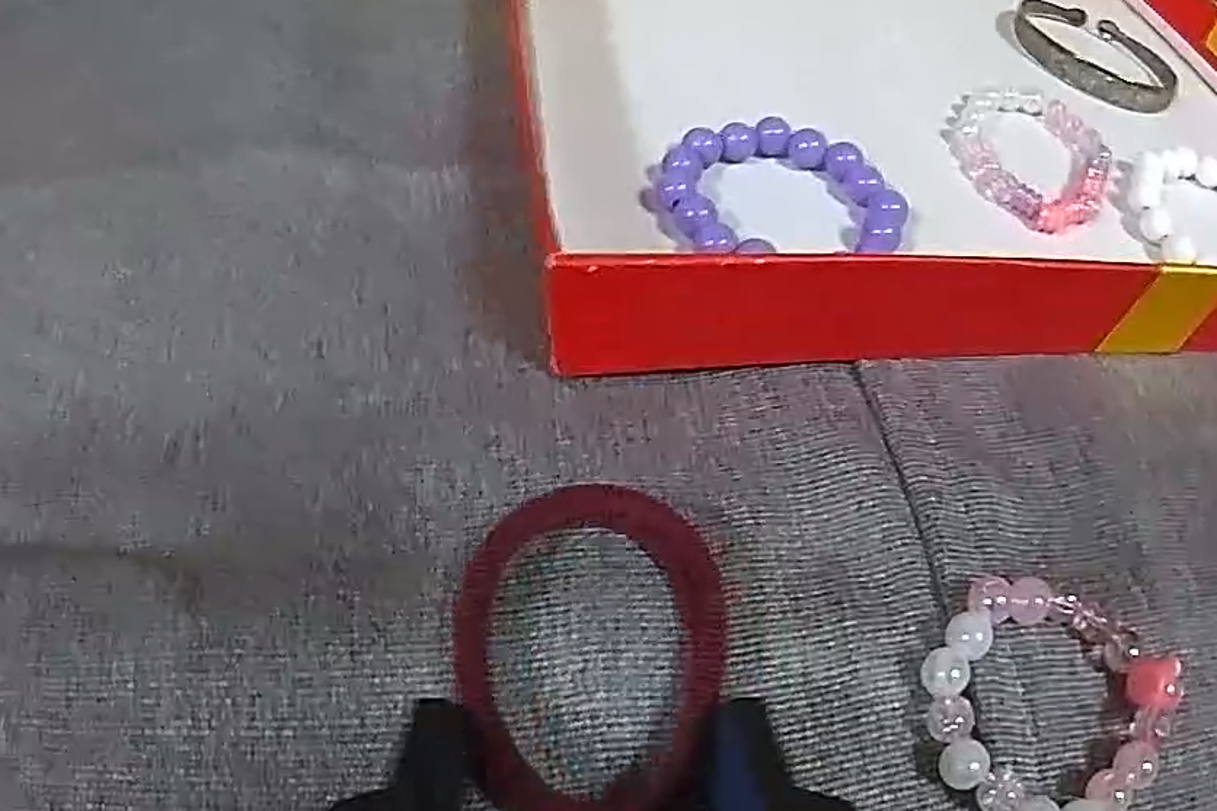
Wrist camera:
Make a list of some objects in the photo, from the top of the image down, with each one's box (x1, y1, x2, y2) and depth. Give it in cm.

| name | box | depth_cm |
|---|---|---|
| pink white bead bracelet | [943, 90, 1114, 236] | 19.2 |
| purple bead bracelet | [648, 116, 910, 256] | 18.3 |

